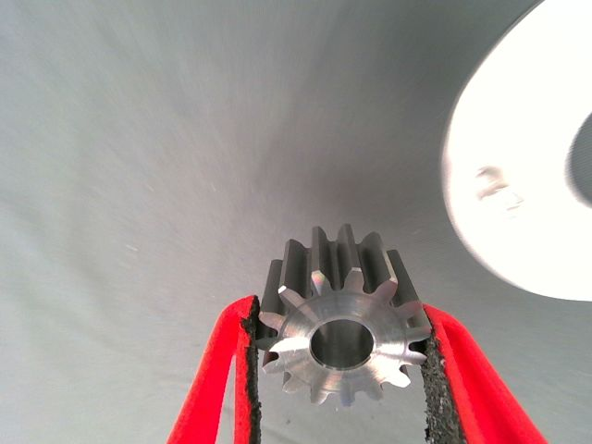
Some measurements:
Prompt: Ignore everything else; how wide is the gear? Reply in plain English.
Response: The estimated width of the gear is 0.038 meters.

Prompt: Compute the depth of the gear in camera coordinates. Reply in plain English.
Response: Looking through the camera, the gear is about 0.087 meters away.

